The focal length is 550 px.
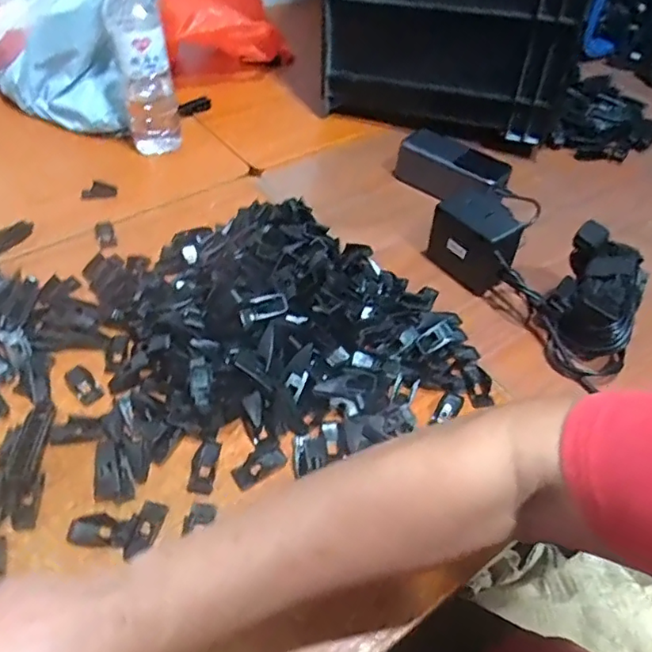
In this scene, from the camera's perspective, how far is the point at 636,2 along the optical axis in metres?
1.10

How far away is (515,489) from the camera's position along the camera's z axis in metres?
0.28

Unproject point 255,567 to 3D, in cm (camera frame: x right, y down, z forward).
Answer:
(-3.7, 12.6, 28.7)

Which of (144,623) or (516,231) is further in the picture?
(516,231)

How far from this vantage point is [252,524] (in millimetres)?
301

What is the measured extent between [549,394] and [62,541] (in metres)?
0.40

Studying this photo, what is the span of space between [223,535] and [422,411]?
22.0 centimetres

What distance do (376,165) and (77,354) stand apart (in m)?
0.44

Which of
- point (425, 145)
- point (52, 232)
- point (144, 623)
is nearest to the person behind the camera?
point (144, 623)

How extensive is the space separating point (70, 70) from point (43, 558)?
62.4 centimetres

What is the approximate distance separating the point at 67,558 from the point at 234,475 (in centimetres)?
12.4

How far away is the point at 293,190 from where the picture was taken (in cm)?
69.8

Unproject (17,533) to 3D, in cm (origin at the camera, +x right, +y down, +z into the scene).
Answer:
(-21.4, 14.4, 37.9)

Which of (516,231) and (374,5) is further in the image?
(374,5)

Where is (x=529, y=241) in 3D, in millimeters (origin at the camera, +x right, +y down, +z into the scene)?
(240, -100, 662)

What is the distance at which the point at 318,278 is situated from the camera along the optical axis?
50.4 cm

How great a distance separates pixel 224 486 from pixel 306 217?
297 mm

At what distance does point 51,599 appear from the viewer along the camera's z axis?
27.9cm

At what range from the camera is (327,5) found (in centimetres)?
70.6

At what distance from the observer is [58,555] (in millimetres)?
372

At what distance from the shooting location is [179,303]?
20.39 inches

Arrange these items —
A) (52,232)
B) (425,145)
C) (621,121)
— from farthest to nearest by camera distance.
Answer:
1. (621,121)
2. (425,145)
3. (52,232)

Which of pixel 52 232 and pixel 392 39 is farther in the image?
pixel 392 39
